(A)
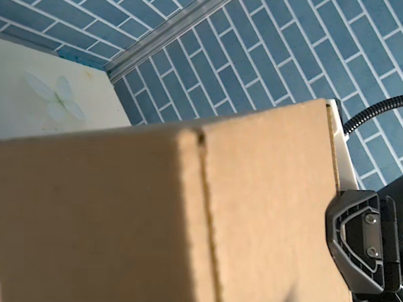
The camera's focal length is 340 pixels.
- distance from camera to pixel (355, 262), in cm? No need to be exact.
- 21 cm
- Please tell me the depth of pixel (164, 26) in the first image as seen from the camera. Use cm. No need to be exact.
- 78 cm
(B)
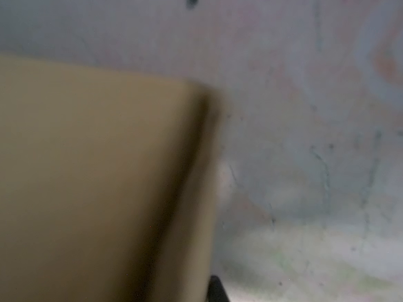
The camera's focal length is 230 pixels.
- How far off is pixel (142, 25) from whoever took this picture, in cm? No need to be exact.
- 6 cm
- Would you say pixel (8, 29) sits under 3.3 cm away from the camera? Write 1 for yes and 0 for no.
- 0
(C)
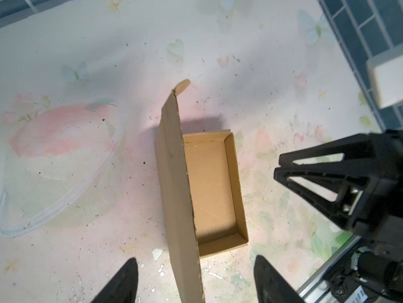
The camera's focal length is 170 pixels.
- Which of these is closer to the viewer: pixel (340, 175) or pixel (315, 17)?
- Pixel (340, 175)
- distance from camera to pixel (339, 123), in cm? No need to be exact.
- 45 cm
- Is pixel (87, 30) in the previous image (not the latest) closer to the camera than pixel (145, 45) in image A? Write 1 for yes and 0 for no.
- 1
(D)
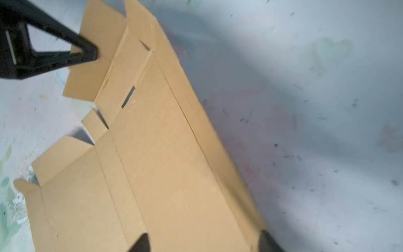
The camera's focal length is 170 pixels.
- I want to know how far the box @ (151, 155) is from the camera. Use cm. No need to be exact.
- 21 cm
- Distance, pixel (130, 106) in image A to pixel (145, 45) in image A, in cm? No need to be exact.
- 14 cm
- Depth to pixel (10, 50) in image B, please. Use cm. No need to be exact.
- 8 cm
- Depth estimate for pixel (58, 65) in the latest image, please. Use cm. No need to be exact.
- 18 cm
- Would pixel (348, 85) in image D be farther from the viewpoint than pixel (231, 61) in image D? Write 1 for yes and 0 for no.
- 0
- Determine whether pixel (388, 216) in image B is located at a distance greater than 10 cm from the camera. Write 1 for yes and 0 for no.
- 0
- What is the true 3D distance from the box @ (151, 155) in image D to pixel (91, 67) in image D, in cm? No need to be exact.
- 13 cm
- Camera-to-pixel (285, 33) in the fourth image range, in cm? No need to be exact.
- 21 cm
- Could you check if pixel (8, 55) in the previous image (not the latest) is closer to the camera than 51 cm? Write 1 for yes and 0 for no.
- 1
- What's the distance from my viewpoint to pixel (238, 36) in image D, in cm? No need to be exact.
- 23 cm
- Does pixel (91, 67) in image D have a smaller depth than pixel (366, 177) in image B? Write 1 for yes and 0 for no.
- 0
